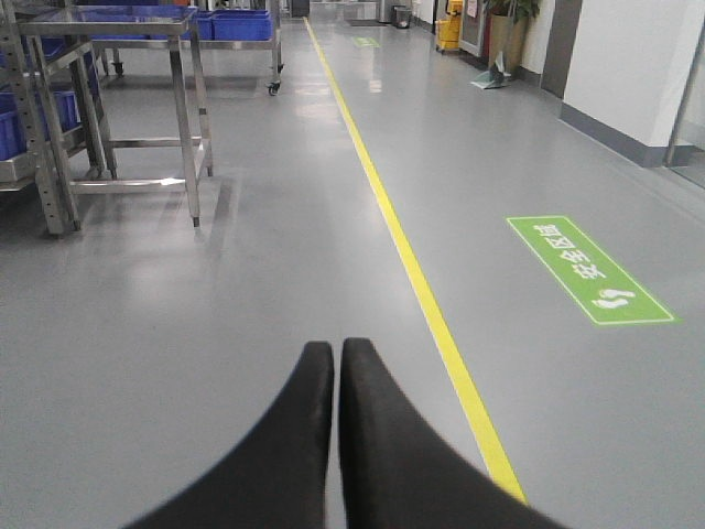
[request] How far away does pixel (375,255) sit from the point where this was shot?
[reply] 205 centimeters.
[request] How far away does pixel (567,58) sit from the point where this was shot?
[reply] 416 centimeters.
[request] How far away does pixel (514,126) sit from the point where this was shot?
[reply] 363 centimeters.
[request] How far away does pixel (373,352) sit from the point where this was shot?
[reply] 11 centimeters.
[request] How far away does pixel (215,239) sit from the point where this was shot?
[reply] 215 centimeters.
